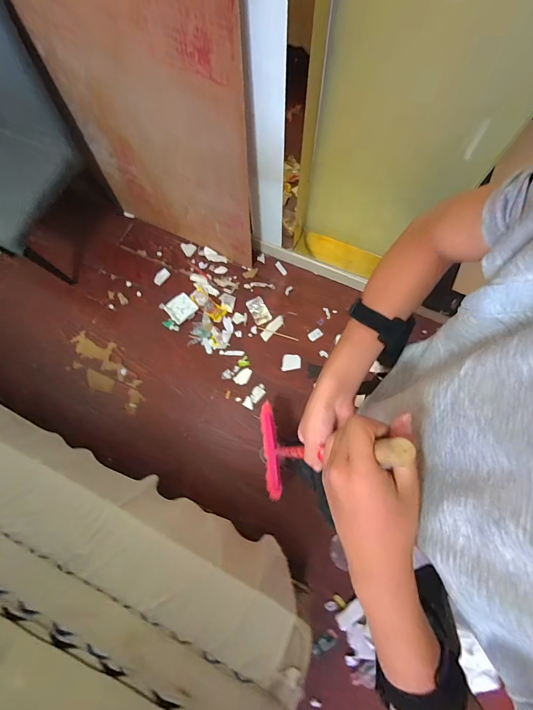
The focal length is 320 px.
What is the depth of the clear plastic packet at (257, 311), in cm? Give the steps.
Edge pixels: (252, 298), (265, 324)
Actual span: about 14.0 cm
Span in pixels = sqrt((265 - 252)^2 + (324 - 298)^2) = 29 px
Distance from the camera = focal length * actual span / span in pixels = 320 * 14.0 / 29 = 154.5 cm
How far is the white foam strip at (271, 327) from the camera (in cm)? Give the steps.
Edge pixels: (282, 316), (262, 338)
Actual span: about 14.3 cm
Span in pixels = sqrt((282 - 262)^2 + (338 - 316)^2) = 30 px
Distance from the camera = focal length * actual span / span in pixels = 320 * 14.3 / 30 = 152.5 cm
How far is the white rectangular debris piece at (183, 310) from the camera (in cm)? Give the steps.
Edge pixels: (170, 319), (194, 302)
Actual span: about 14.2 cm
Span in pixels = sqrt((194 - 170)^2 + (319 - 302)^2) = 29 px
Distance from the camera = focal length * actual span / span in pixels = 320 * 14.2 / 29 = 156.7 cm
